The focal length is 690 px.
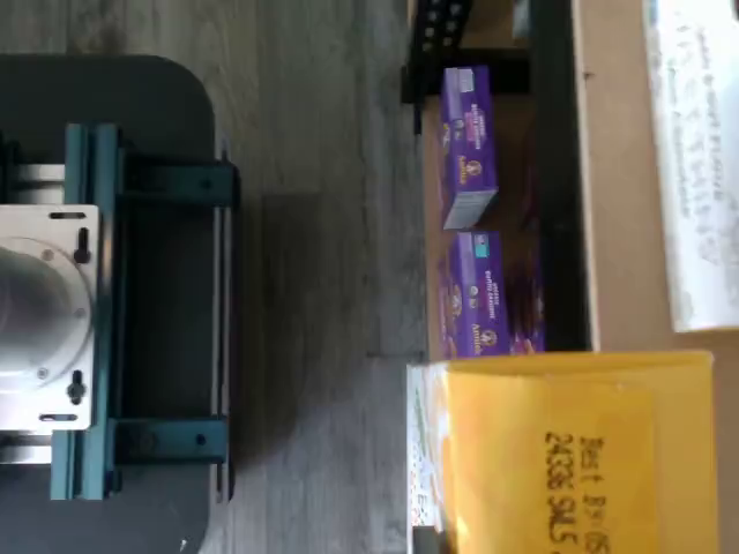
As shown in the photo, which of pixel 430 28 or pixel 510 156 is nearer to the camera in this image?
pixel 430 28

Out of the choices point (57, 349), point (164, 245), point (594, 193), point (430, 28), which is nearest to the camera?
point (594, 193)

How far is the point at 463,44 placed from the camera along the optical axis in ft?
3.148

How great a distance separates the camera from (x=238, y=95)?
41.40 inches

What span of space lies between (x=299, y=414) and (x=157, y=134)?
1.487 ft

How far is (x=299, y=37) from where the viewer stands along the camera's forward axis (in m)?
1.066

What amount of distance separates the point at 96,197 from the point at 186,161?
8.8 cm

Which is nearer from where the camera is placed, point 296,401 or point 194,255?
point 194,255

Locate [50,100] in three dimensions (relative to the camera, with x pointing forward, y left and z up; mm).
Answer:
(685, 322, 184)

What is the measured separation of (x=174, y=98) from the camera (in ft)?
2.270

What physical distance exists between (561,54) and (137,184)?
459 millimetres

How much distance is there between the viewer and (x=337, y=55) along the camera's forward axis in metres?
1.062

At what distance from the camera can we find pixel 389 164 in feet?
3.405

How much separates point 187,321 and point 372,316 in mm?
378

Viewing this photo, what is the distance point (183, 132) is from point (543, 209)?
46.0 cm

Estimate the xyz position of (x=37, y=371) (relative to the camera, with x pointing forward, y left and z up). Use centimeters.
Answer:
(57.3, 28.0, -6.7)

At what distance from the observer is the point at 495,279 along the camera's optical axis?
0.728 meters

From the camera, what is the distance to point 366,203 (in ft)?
3.374

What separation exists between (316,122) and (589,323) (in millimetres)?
828

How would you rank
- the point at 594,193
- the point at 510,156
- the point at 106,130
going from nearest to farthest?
the point at 594,193 < the point at 106,130 < the point at 510,156

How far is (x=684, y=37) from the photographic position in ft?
0.837

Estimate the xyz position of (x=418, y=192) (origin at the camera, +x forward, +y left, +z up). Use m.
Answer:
(1.033, -0.058, 0.145)

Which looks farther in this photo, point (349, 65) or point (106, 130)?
point (349, 65)
